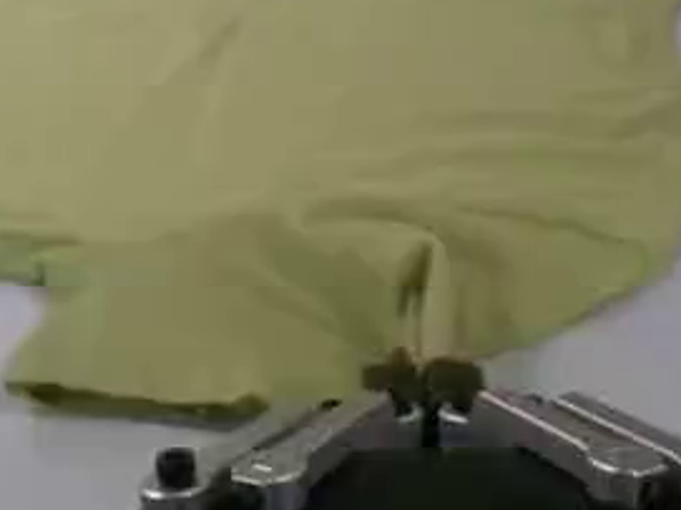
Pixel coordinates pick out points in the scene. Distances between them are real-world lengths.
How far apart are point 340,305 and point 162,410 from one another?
62 mm

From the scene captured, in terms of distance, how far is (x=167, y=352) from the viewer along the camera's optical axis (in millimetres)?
249

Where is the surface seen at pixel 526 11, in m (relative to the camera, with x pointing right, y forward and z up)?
(0.098, 0.427, 0.129)

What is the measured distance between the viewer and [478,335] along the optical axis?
9.86 inches

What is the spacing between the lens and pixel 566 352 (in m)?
0.24

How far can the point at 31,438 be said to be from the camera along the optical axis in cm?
23.2

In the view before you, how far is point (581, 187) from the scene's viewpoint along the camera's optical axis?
306 mm

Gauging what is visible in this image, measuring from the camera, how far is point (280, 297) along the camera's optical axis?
265 mm

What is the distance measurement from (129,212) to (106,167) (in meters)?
0.03

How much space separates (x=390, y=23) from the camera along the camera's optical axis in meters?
0.42

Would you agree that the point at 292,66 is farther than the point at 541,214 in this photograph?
Yes

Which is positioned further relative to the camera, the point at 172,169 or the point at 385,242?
the point at 172,169

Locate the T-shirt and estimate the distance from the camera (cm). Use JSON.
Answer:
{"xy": [214, 101], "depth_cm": 36.6}

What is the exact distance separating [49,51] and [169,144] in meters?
0.11

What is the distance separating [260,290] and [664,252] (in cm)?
13.6

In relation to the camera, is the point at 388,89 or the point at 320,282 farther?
the point at 388,89

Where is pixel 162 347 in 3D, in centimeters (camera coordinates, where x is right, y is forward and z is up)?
(-5.2, 25.0, -2.7)

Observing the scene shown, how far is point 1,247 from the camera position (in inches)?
11.54
